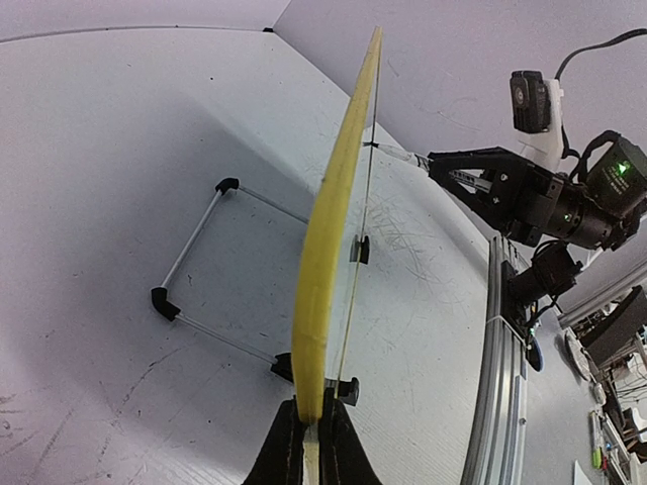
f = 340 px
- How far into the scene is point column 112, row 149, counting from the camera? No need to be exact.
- 273 mm
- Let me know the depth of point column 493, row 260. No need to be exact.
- 654 mm
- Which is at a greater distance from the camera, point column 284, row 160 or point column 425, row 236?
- point column 425, row 236
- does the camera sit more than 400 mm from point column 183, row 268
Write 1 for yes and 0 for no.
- 0
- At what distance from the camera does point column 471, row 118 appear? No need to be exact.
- 662 mm
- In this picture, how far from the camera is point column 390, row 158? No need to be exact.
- 641 mm
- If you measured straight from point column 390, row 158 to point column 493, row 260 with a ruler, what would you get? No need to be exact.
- 304 mm
